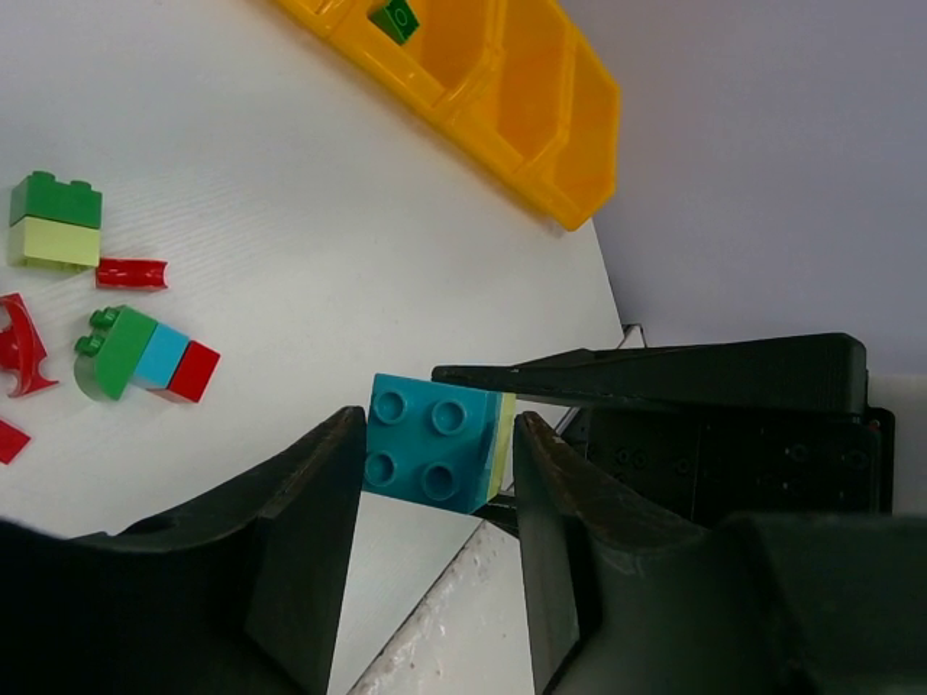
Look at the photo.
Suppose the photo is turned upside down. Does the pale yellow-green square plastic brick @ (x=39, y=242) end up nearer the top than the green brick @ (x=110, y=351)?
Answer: no
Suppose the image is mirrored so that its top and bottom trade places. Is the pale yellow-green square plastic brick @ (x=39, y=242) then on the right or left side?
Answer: left
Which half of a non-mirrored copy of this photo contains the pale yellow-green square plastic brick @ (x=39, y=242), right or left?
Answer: left
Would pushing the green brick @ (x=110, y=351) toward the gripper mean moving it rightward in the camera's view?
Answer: yes
